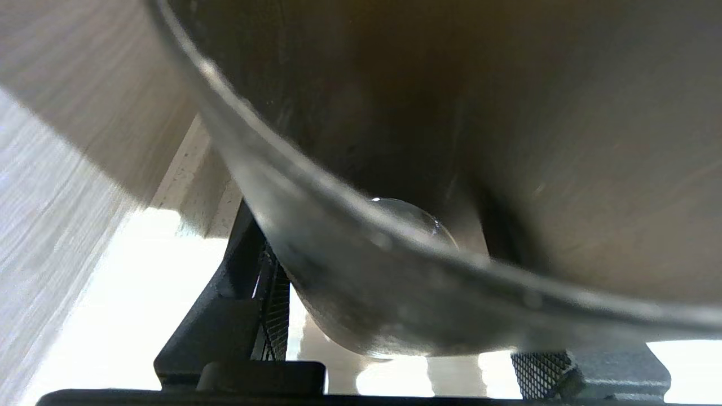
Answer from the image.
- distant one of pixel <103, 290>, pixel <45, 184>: Pixel <103, 290>
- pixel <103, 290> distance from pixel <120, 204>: 4 centimeters
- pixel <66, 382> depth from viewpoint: 14 centimeters
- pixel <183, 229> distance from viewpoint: 20 centimeters
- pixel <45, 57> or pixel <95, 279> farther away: Pixel <95, 279>
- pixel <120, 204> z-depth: 17 centimeters
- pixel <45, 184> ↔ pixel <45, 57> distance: 4 centimeters
